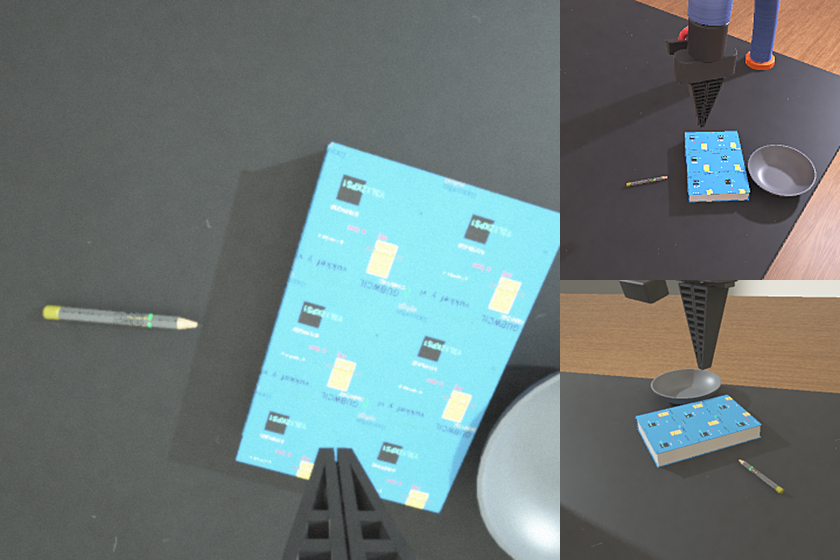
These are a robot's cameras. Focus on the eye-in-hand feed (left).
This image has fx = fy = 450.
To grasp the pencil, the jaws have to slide left.
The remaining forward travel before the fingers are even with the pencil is 130 millimetres.
